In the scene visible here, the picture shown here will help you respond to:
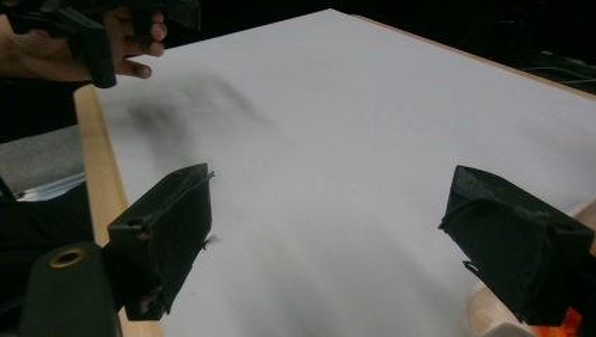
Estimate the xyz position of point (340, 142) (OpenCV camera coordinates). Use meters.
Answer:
(0.046, -0.027, 0.327)

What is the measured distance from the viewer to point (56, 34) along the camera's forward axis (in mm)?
222

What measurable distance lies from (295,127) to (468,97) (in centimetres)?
22.2

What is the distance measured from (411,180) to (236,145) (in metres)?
0.18

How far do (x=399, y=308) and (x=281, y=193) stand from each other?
0.13 meters

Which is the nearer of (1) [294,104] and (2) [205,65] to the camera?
(1) [294,104]

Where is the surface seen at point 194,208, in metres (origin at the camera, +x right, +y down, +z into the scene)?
(-0.028, 0.011, 0.082)

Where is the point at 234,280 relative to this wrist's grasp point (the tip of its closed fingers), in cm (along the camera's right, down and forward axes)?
(-5.4, 7.3, 10.4)

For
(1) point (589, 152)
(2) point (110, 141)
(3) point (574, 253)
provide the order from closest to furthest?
(3) point (574, 253) → (1) point (589, 152) → (2) point (110, 141)

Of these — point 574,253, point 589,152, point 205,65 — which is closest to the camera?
point 574,253

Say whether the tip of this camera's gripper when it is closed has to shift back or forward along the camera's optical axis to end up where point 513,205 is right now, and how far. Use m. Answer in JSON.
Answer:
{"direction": "back", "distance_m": 0.043}

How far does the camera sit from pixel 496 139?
315 mm

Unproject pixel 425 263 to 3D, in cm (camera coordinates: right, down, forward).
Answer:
(9.1, 6.8, 21.7)

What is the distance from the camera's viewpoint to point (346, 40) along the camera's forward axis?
1.795 feet

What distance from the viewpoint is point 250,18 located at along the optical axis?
1.28m

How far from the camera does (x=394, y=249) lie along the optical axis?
0.23 m

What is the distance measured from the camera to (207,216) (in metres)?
0.09

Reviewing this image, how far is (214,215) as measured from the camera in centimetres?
26.2

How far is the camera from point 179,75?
476 millimetres

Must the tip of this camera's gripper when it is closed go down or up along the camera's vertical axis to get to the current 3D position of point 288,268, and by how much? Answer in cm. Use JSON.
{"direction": "down", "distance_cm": 6.6}

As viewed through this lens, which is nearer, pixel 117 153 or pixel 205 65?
pixel 117 153

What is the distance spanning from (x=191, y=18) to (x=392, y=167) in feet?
0.78

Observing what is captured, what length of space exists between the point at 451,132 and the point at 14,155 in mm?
1779

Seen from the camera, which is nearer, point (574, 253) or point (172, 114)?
point (574, 253)

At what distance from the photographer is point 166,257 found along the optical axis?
0.226 ft

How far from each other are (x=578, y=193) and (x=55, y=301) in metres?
0.35

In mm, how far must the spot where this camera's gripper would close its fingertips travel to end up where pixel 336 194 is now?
163
